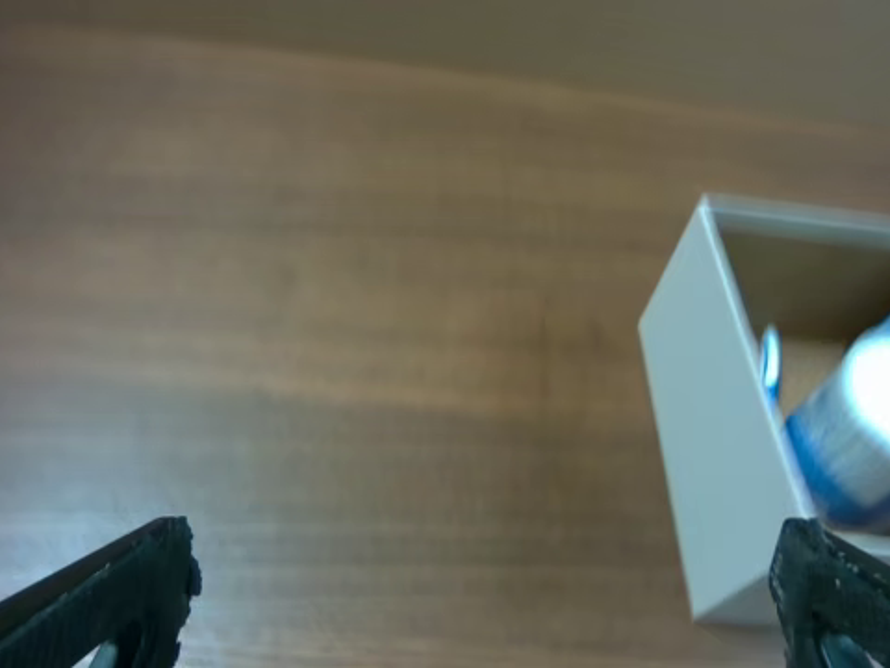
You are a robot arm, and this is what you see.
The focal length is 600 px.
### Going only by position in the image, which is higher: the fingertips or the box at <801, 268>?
The box at <801, 268> is higher in the image.

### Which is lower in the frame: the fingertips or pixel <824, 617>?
Pixel <824, 617> is lower in the frame.

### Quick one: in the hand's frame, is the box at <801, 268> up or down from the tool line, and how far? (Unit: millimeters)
It's 46 mm down.

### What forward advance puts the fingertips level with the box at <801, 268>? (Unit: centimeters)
The box at <801, 268>: 26.2 cm.

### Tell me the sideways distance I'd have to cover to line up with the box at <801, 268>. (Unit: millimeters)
It comes to 184 mm right.

